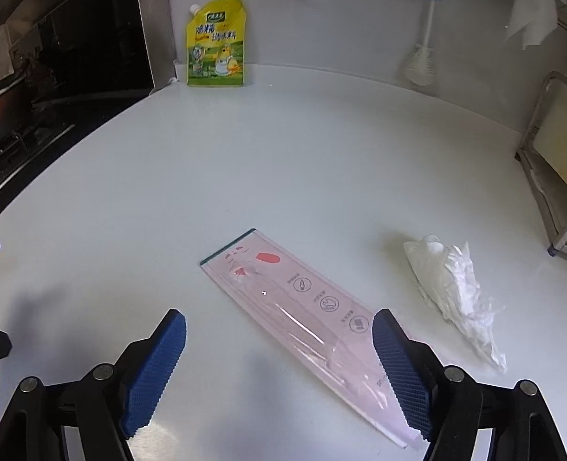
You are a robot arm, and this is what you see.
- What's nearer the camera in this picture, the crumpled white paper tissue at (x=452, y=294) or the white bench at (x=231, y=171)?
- the crumpled white paper tissue
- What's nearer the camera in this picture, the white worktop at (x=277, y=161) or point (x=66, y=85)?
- the white worktop at (x=277, y=161)
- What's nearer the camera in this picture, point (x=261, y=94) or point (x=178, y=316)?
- point (x=178, y=316)
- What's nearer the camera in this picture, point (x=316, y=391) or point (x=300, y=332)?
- point (x=316, y=391)
